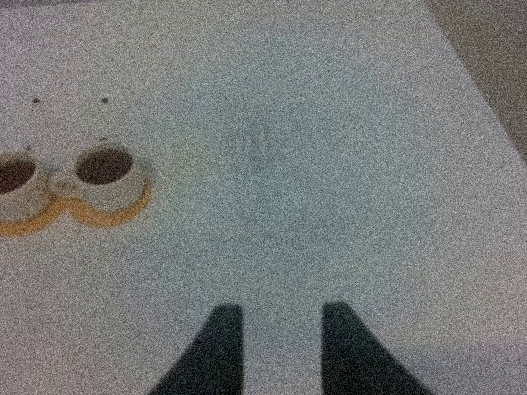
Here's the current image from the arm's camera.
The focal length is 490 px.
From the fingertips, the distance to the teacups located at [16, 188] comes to 34.3 centimeters.
